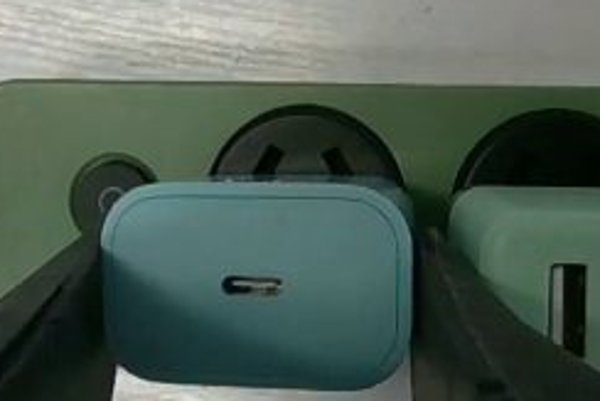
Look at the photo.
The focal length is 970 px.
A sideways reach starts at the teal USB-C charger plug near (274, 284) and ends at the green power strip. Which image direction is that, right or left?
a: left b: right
a
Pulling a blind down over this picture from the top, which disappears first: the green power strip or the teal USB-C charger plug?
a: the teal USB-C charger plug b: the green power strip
b
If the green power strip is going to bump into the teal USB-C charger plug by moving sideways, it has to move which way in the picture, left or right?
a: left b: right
b
